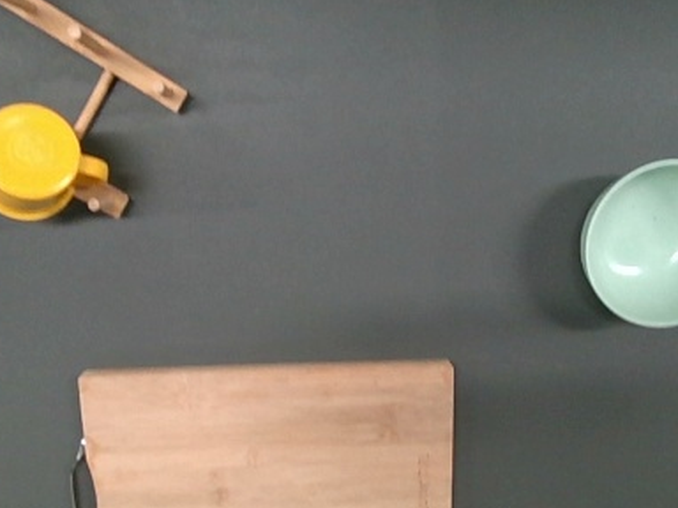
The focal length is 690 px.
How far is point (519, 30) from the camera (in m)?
0.561
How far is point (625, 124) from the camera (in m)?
0.578
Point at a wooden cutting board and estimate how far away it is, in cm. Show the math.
Pixel: (260, 487)
Opposite edges: (95, 492), (450, 481)
Size in the image = √((450 - 95)² + (492 - 481)²) = 355 px
Real size ≈ 32.5 cm
Distance = focal length × real size / size in the image = 690 × 32.5 / 355 = 63.2 cm
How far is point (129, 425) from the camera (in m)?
0.610
